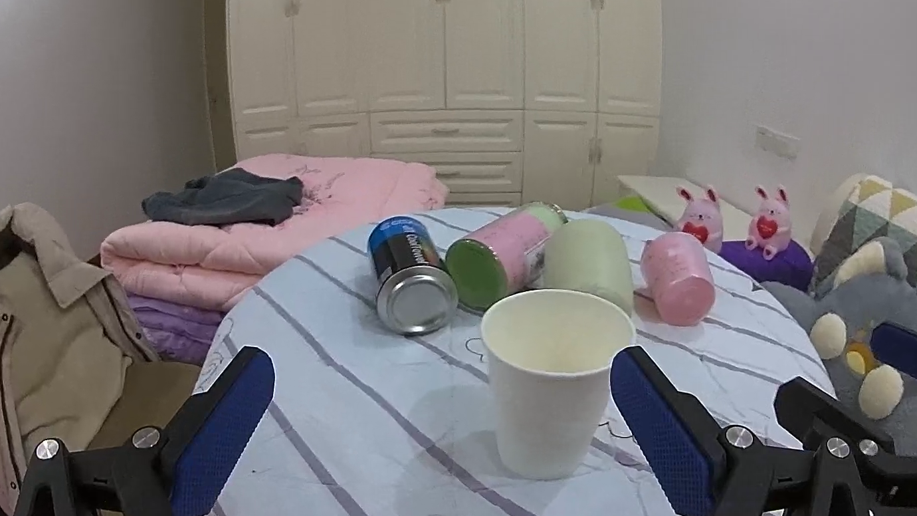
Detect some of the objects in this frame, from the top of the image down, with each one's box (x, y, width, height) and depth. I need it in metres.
- pink quilt: [100, 154, 347, 157], 0.904 m
- dark gray clothing: [142, 168, 161, 58], 1.041 m
- pink rabbit figurine: [674, 186, 50, 67], 0.685 m
- pink rabbit figurine: [744, 186, 47, 74], 0.700 m
- pink and green can: [445, 202, 123, 109], 0.327 m
- black and blue can: [368, 216, 90, 118], 0.305 m
- light green cup: [542, 219, 92, 95], 0.300 m
- pink cup: [641, 231, 74, 95], 0.301 m
- white paper cup: [481, 289, 155, 190], 0.205 m

